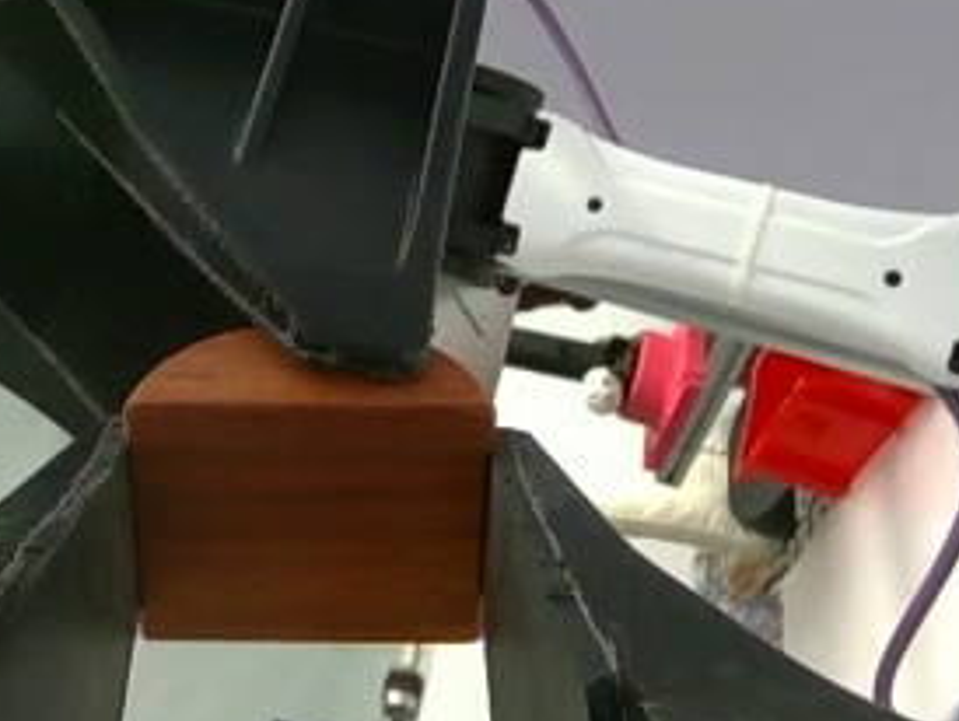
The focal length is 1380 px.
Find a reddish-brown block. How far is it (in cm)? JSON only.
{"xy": [309, 505], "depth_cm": 13.3}
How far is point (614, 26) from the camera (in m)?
0.836
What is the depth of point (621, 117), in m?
0.878
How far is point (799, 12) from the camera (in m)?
0.802
